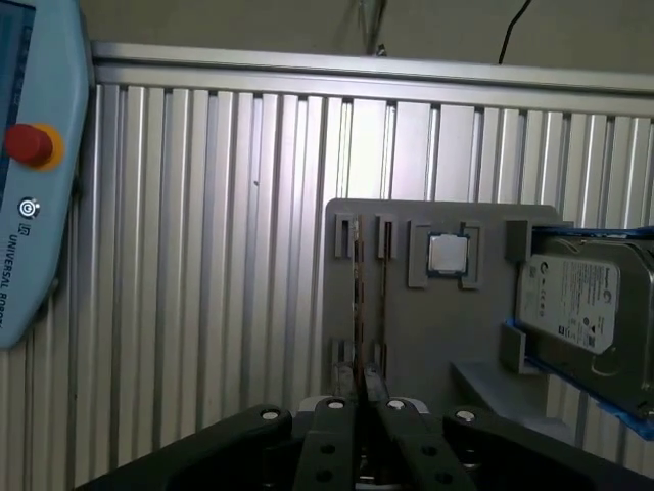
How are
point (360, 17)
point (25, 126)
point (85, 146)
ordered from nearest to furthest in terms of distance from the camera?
point (25, 126), point (85, 146), point (360, 17)

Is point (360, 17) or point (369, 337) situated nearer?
point (369, 337)

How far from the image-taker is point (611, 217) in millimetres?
363

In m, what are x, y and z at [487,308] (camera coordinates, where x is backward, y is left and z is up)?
(-0.359, -0.143, -0.052)

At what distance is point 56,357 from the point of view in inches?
14.43

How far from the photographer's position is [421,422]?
10.2 centimetres

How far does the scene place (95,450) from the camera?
14.67 inches

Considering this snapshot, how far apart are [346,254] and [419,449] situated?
0.268 metres

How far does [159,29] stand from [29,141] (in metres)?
0.206

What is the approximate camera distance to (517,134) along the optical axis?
0.361m

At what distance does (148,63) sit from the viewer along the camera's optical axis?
13.98 inches

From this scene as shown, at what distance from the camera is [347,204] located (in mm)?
354

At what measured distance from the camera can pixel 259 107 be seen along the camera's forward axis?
0.360 meters

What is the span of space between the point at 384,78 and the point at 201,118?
166mm

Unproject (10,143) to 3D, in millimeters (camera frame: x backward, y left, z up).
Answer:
(-299, 237, 79)

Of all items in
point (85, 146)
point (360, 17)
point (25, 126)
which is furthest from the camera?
point (360, 17)

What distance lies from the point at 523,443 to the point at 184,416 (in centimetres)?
35.0

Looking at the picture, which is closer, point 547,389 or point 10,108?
point 10,108

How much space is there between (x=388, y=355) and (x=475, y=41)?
336 millimetres

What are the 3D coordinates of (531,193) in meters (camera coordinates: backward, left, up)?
(-0.361, -0.184, 0.050)

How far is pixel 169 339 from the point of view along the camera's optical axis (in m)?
0.366

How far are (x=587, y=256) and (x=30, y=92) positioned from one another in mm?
431

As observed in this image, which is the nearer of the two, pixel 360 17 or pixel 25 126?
pixel 25 126
